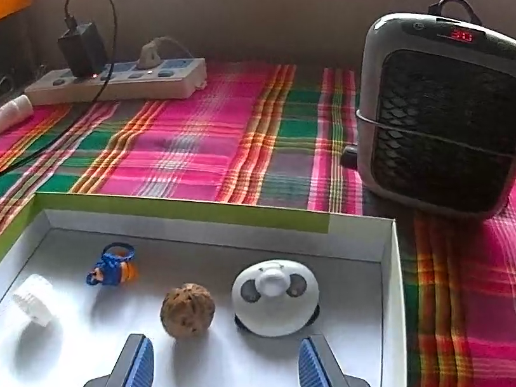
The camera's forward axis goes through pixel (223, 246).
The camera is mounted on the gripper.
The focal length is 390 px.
Query: With axes x forward, y left, z up, give the vector in cm that goes from the camera to the power strip.
Result: [43.3, 12.6, 20.0]
Query: Give three numbers, x, y, z, in cm: the position of the walnut relative to the camera, with axes x forward, y left, z up.
Result: [18.3, 1.6, -3.1]
Query: The camera defines the axes x forward, y left, z up. What's the position of the grey heater relative to it in cm?
Result: [19.6, -13.5, 7.9]
